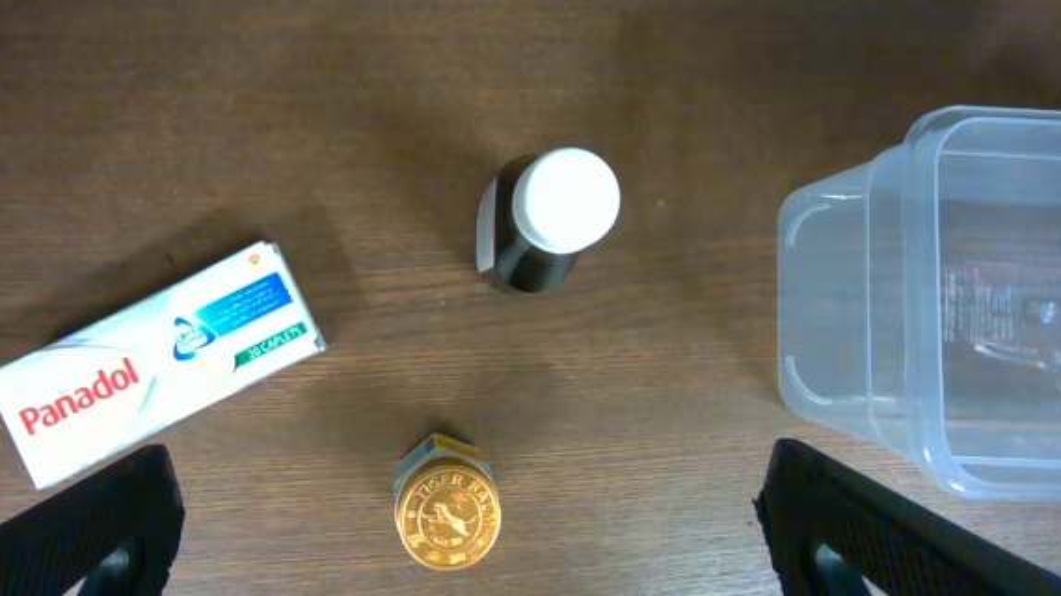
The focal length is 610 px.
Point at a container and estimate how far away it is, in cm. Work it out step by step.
Location: (924, 306)
Edge pixels: (924, 118), (924, 470)
Apparent span = 470 - 118 = 352 px
Actual span ≈ 12.6 cm
Depth = focal length · actual span / apparent span = 610 · 12.6 / 352 = 21.8 cm
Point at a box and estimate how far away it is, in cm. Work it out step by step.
Location: (224, 328)
Edge pixels: (12, 433), (298, 294)
Apparent span = √((298 - 12)² + (433 - 294)²) = 318 px
Actual span ≈ 12.2 cm
Depth = focal length · actual span / apparent span = 610 · 12.2 / 318 = 23.4 cm
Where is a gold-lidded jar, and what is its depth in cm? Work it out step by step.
Location: (447, 496)
Edge pixels: (395, 501), (499, 501)
Apparent span = 499 - 395 = 104 px
Actual span ≈ 3.9 cm
Depth = focal length · actual span / apparent span = 610 · 3.9 / 104 = 22.9 cm
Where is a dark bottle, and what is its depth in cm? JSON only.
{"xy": [551, 198], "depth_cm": 17.9}
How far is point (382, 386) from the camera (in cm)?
27.7
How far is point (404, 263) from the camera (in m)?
0.283
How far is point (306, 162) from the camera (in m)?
0.283
